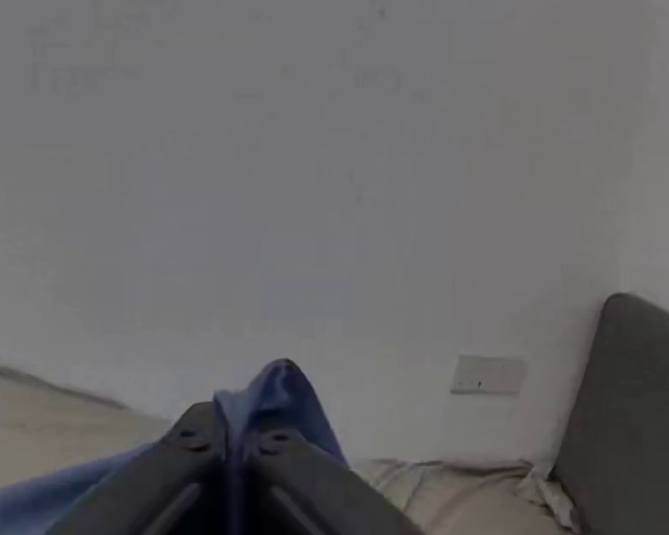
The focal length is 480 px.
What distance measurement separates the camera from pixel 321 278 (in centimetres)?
107.4

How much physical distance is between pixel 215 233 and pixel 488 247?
60.9 cm

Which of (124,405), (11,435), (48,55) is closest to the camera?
(11,435)

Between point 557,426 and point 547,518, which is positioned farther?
point 557,426

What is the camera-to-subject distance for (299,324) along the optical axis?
1.098 m

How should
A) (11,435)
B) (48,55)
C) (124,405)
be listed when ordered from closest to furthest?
(11,435), (48,55), (124,405)

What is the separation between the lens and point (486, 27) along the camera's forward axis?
95.6 centimetres

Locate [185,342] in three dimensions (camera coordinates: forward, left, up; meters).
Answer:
(1.107, 0.347, -0.182)

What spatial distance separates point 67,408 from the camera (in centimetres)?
105.2

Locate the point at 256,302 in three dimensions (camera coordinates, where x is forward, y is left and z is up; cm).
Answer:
(108.7, 17.4, -8.1)

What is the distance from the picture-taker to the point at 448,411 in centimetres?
114.4

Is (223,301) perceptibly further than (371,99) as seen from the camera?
Yes

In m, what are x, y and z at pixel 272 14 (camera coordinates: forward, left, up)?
(0.951, 0.118, 0.547)

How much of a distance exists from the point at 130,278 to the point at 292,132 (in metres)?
0.511

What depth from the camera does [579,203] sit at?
103.7 cm

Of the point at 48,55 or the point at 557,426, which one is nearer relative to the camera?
the point at 48,55

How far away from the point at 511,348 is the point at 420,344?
0.223 meters

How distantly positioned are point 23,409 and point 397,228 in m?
0.987

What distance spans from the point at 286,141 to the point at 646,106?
2.859 ft

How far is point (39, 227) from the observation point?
3.436 feet

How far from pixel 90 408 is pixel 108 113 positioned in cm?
73.6

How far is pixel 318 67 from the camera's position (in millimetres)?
977

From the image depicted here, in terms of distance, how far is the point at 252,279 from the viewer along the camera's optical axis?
1075 mm
